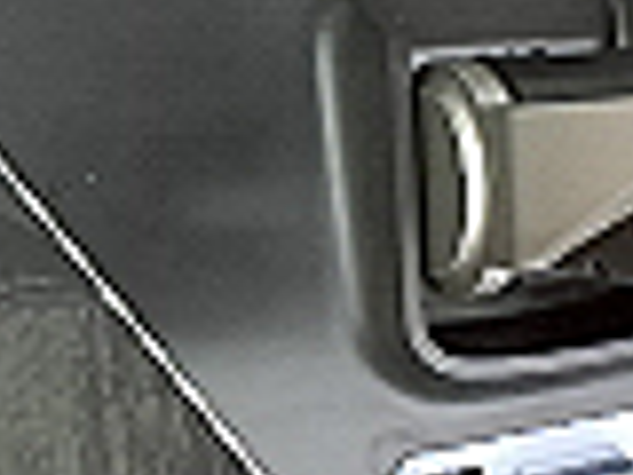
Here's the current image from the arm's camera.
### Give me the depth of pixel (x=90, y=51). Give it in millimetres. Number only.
366

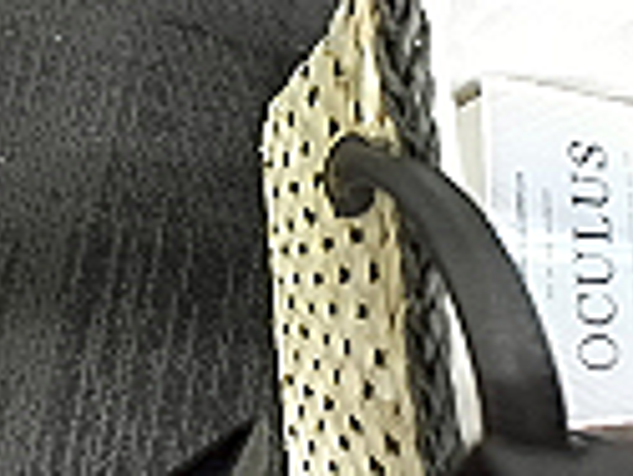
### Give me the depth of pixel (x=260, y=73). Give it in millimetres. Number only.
295

